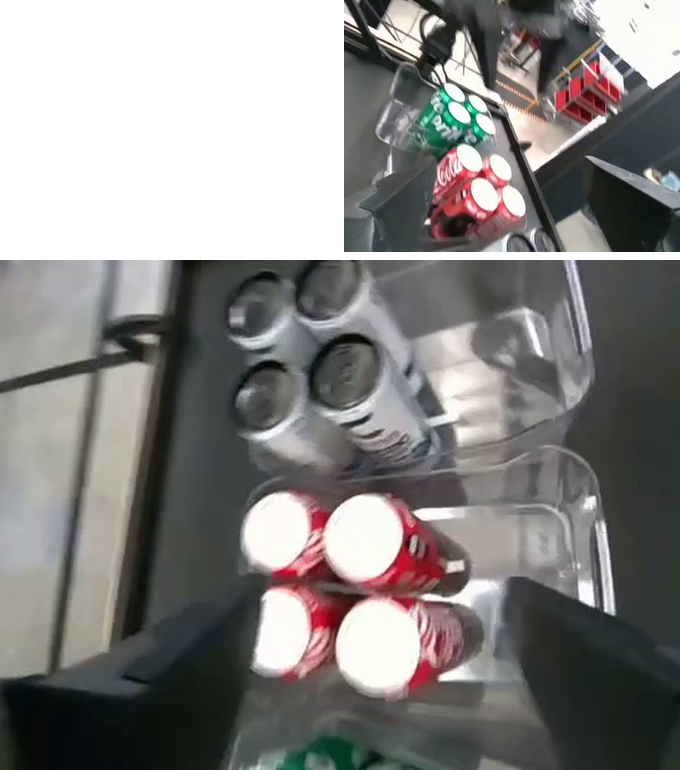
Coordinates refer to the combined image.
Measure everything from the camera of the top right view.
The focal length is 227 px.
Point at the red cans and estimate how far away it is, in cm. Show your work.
Pixel: (480, 185)
Edge pixels: (451, 196), (474, 223)
Apparent size = sqrt((474 - 451)**2 + (223 - 196)**2) = 35 px
Actual size ~ 5.7 cm
Distance from the camera = focal length * actual size / apparent size = 227 * 5.7 / 35 = 37.0 cm
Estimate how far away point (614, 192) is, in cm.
8.0
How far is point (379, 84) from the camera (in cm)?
57.2
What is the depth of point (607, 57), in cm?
401.3
